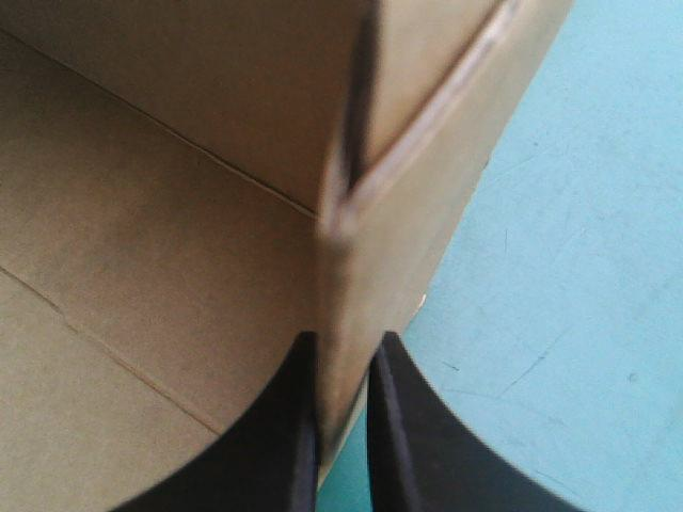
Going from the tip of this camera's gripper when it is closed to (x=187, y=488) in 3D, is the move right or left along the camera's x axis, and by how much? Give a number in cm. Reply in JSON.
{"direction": "left", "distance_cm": 1.9}

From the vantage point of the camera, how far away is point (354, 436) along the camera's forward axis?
8.38 inches

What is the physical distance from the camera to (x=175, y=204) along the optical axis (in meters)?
0.25

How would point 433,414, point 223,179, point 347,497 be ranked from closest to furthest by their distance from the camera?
point 433,414, point 347,497, point 223,179

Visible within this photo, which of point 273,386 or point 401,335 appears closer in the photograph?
point 273,386

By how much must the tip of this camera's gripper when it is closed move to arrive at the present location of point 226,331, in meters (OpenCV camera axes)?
(-0.050, 0.011, 0.105)

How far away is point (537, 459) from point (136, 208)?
8.03 inches

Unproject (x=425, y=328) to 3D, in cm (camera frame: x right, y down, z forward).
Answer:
(3.7, 4.2, 22.9)

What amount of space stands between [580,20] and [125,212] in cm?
26.1

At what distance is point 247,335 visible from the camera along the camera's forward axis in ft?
0.74

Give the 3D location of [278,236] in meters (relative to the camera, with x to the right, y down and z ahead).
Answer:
(-0.029, 0.002, 0.243)

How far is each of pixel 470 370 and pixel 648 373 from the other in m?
0.07

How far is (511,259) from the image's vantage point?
24.1 centimetres

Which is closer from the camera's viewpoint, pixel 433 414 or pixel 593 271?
pixel 433 414

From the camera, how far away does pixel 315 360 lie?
102 millimetres

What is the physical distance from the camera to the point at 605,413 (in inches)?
8.48

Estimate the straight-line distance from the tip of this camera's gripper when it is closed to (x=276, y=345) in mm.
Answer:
108

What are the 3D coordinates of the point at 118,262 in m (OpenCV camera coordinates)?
(-0.099, 0.014, 0.239)

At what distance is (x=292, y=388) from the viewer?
9.1cm

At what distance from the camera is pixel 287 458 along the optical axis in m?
0.07

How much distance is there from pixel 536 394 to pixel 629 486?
0.05 m

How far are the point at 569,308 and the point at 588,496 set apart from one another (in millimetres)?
74

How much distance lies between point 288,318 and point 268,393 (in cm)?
14.0

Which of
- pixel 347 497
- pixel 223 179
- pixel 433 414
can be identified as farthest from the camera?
pixel 223 179

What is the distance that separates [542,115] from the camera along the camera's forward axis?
271 millimetres

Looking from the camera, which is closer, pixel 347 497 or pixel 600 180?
pixel 347 497

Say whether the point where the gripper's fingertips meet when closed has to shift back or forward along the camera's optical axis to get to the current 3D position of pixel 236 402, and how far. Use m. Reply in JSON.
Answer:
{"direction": "forward", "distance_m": 0.094}
